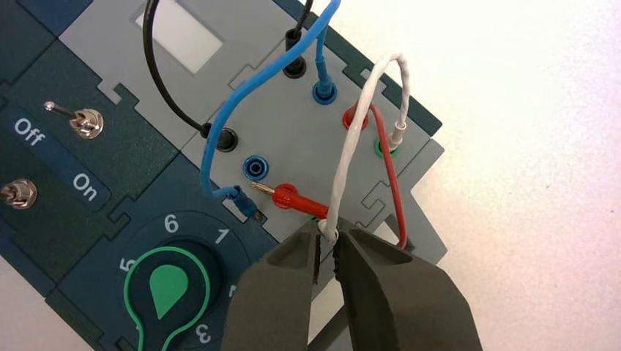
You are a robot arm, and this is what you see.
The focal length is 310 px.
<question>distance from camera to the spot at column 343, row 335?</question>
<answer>Looks like 16.4 centimeters.</answer>
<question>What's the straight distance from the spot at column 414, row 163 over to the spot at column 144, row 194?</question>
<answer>About 15.0 centimeters, straight-line.</answer>
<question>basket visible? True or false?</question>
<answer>False.</answer>
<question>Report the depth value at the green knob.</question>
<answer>14.7 centimeters.</answer>
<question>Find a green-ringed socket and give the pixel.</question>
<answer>column 379, row 151</answer>
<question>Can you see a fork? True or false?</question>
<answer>False.</answer>
